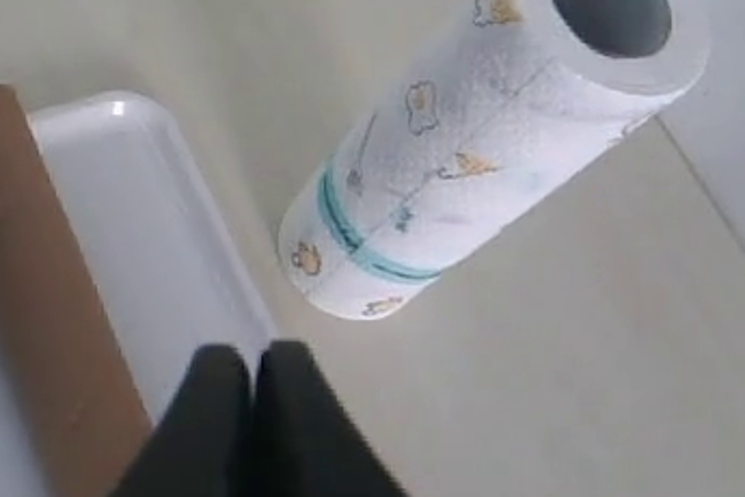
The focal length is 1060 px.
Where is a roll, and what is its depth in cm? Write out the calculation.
Pixel: (420, 197)
Edges: (425, 47), (541, 200)
Size in pixels = sqrt((541 - 425)**2 + (200 - 47)**2) = 192 px
Real size ~ 7.8 cm
Depth = focal length * real size / size in pixels = 1060 * 7.8 / 192 = 43.1 cm
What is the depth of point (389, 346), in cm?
56.3
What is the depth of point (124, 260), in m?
0.539
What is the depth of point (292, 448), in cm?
9.2
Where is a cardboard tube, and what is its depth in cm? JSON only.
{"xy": [78, 396], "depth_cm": 45.6}
